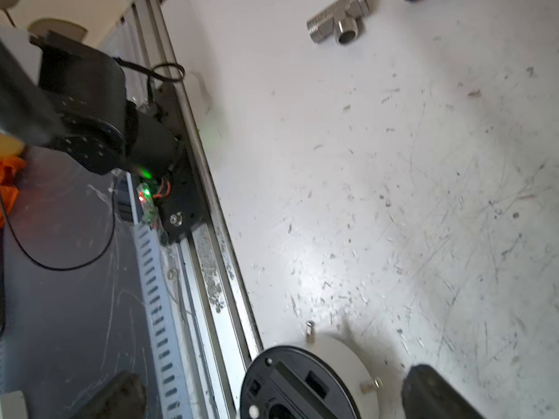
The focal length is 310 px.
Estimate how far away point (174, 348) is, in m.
0.306
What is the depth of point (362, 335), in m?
0.221
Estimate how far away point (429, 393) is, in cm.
8.0
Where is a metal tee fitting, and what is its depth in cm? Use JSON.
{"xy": [335, 22], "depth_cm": 26.9}
